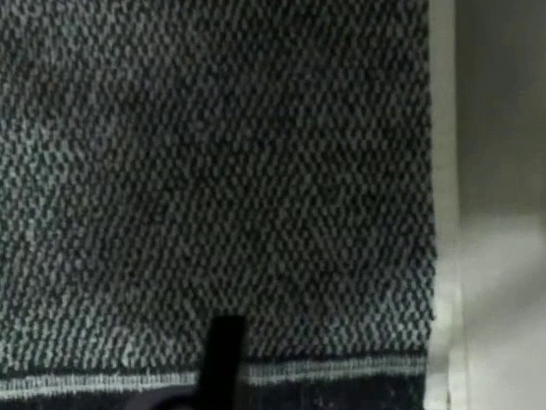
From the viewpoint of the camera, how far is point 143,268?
22.7cm

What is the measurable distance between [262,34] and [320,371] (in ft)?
0.349

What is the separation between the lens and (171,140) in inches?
8.79

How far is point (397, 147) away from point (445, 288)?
0.047 metres

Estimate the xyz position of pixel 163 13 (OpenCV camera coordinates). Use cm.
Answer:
(-3.2, -5.7, 22.4)

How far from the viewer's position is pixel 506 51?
226mm

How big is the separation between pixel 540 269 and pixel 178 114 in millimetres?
127

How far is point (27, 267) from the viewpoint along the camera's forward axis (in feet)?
0.759

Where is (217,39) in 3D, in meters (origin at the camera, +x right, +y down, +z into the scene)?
(-0.016, -0.049, 0.222)

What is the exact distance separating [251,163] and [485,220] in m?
0.079

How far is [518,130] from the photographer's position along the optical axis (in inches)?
8.98

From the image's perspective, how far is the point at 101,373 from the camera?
23.4 centimetres

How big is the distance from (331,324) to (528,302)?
0.068 m

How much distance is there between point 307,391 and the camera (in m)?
0.231

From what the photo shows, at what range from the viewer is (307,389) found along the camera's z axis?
231 mm

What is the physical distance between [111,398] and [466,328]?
0.120 m

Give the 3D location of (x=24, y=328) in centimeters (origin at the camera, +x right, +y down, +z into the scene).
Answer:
(-7.9, 4.0, 23.3)

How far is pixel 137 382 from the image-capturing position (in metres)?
0.234
